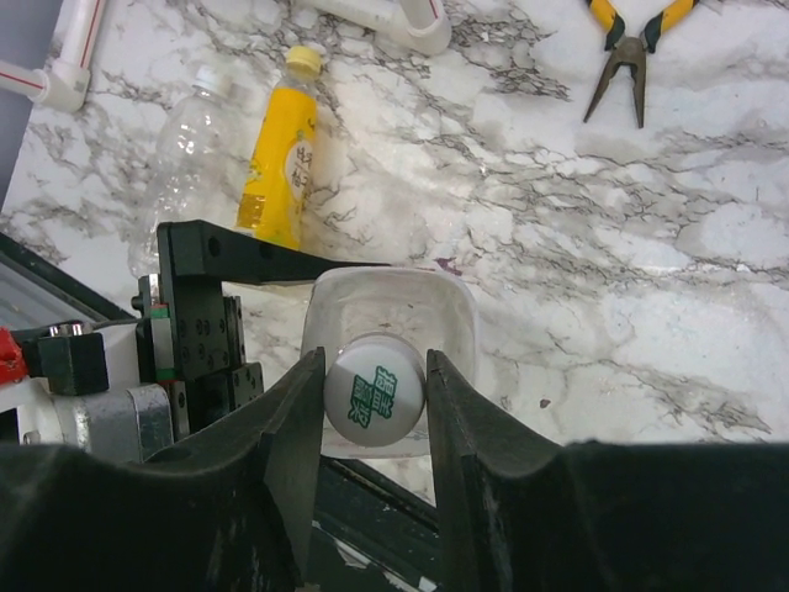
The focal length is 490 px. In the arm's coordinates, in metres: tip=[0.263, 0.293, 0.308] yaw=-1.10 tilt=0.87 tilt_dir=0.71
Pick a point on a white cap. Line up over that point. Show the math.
White cap: pixel (374, 387)
Where the gripper would land: (379, 362)
Offset right in the image ≈ 0.004 m
Offset up in the image ≈ -0.004 m
Image right, in the arm's axes = (cos(yaw), sin(yaw)) = (cos(-1.10), sin(-1.10)) = (0.454, -0.891)
Image up, in the arm's axes = (-sin(yaw), cos(yaw)) = (0.891, 0.454)
Move = offset right × image right + offset up × image up = 0.004 × (0.454, -0.891) + (-0.004) × (0.891, 0.454) = (-0.002, -0.005) m
Goal = tip + move = (0.263, 0.293) + (-0.002, -0.005) = (0.261, 0.288) m
Distance to move = √((-0.002)² + (-0.005)²) = 0.005 m
Lined up to begin with (within 0.02 m)? 0.005 < 0.02, so yes
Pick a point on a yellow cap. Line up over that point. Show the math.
Yellow cap: pixel (302, 56)
Where the gripper would land: (379, 362)
Offset right in the image ≈ -0.153 m
Offset up in the image ≈ 0.228 m
Image right, in the arm's axes = (cos(yaw), sin(yaw)) = (cos(-1.10), sin(-1.10)) = (0.454, -0.891)
Image up, in the arm's axes = (-sin(yaw), cos(yaw)) = (0.891, 0.454)
Move = offset right × image right + offset up × image up = -0.153 × (0.454, -0.891) + 0.228 × (0.891, 0.454) = (0.134, 0.240) m
Goal = tip + move = (0.263, 0.293) + (0.134, 0.240) = (0.397, 0.533) m
Distance to move = √(0.134² + 0.240²) = 0.275 m
Lined up to begin with (within 0.02 m)? 0.275 ≥ 0.02, so no
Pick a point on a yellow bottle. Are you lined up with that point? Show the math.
Yellow bottle: pixel (277, 181)
Where the gripper would land: (379, 362)
Offset right in the image ≈ -0.163 m
Offset up in the image ≈ 0.112 m
Image right, in the arm's axes = (cos(yaw), sin(yaw)) = (cos(-1.10), sin(-1.10)) = (0.454, -0.891)
Image up, in the arm's axes = (-sin(yaw), cos(yaw)) = (0.891, 0.454)
Move = offset right × image right + offset up × image up = -0.163 × (0.454, -0.891) + 0.112 × (0.891, 0.454) = (0.026, 0.196) m
Goal = tip + move = (0.263, 0.293) + (0.026, 0.196) = (0.289, 0.489) m
Distance to move = √(0.026² + 0.196²) = 0.198 m
Lined up (within 0.02 m)? 0.198 ≥ 0.02, so no
